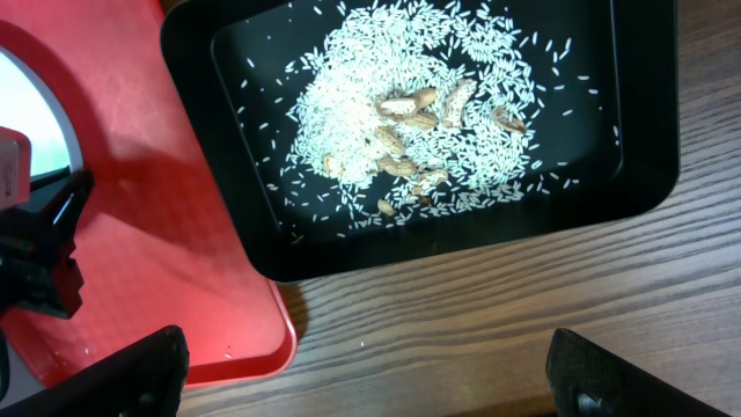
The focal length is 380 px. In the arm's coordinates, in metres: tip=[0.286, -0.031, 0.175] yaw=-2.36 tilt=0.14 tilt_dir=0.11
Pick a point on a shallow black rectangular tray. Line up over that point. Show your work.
Shallow black rectangular tray: at (623, 30)
Where the gripper would land: (397, 175)
Offset right in the image ≈ 0.127 m
Offset up in the image ≈ 0.090 m
Image right, in the arm's axes = (cos(yaw), sin(yaw)) = (cos(-2.36), sin(-2.36)) = (-0.710, -0.704)
Image up, in the arm's axes = (-sin(yaw), cos(yaw)) = (0.704, -0.710)
Move = offset right * image right + offset up * image up = 0.127 * (-0.710, -0.704) + 0.090 * (0.704, -0.710) = (-0.027, -0.153) m
Target = tip + move = (0.286, -0.031) + (-0.027, -0.153) = (0.259, -0.184) m
Distance to move = sqrt((-0.027)^2 + (-0.153)^2) = 0.155 m
Already lined up (within 0.02 m)? 0.155 >= 0.02, so no
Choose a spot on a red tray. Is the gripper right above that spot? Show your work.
Red tray: at (170, 273)
Where the gripper would land: (397, 175)
Offset right in the image ≈ -0.194 m
Offset up in the image ≈ -0.099 m
Image right, in the arm's axes = (cos(yaw), sin(yaw)) = (cos(-2.36), sin(-2.36)) = (-0.710, -0.704)
Image up, in the arm's axes = (-sin(yaw), cos(yaw)) = (0.704, -0.710)
Move = offset right * image right + offset up * image up = -0.194 * (-0.710, -0.704) + (-0.099) * (0.704, -0.710) = (0.068, 0.207) m
Target = tip + move = (0.286, -0.031) + (0.068, 0.207) = (0.354, 0.176) m
Distance to move = sqrt(0.068^2 + 0.207^2) = 0.218 m
Lined up (within 0.02 m)? 0.218 >= 0.02, so no
